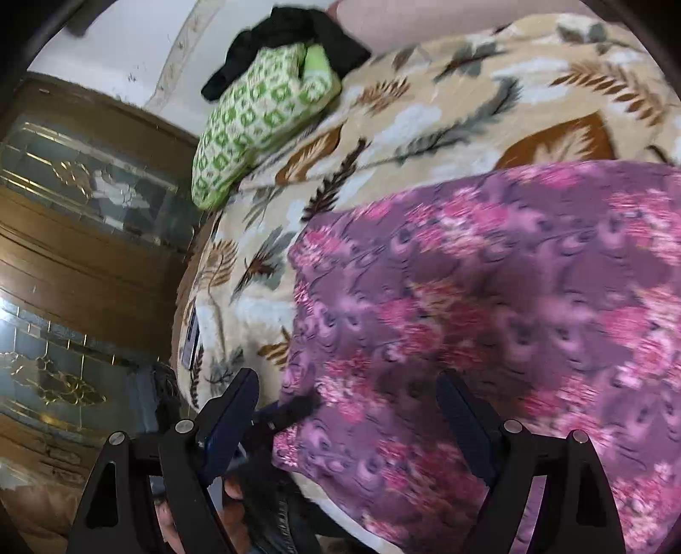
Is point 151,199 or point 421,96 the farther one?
point 151,199

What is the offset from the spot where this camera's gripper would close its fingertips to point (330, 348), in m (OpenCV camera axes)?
(-0.011, 0.004, 0.092)

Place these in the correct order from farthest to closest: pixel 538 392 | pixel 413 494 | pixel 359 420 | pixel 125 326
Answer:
pixel 125 326 > pixel 359 420 > pixel 413 494 > pixel 538 392

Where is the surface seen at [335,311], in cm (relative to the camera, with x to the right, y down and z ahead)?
(-0.6, 0.9, 22.6)

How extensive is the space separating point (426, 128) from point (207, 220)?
29.38 inches

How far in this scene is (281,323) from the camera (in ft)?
0.999

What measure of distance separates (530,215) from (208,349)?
17.75 inches

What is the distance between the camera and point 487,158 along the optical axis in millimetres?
197

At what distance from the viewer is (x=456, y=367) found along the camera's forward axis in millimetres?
143

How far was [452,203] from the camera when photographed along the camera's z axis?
164mm

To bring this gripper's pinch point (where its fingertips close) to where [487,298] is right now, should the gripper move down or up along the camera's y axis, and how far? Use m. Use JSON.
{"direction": "up", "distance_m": 0.038}

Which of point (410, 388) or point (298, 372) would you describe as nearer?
point (410, 388)

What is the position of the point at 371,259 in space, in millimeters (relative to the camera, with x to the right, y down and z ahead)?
(24, -34, 211)

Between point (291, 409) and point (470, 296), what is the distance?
154 mm

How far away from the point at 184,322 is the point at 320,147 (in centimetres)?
52.0

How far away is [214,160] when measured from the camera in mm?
507

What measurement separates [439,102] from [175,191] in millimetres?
1112

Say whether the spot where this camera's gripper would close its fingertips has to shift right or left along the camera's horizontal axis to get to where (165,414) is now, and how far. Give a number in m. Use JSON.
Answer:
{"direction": "left", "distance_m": 0.139}

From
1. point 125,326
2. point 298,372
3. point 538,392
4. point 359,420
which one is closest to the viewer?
point 538,392

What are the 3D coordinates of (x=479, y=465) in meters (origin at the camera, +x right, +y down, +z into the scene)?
(0.045, 0.053, 0.064)

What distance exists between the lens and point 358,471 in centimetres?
16.6

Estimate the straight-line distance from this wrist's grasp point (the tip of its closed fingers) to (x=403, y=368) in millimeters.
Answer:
54

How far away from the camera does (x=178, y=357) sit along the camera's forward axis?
1.923 ft

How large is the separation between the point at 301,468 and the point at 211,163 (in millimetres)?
640

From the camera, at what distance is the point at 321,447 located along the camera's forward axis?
0.195m

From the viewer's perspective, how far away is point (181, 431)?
0.065 m
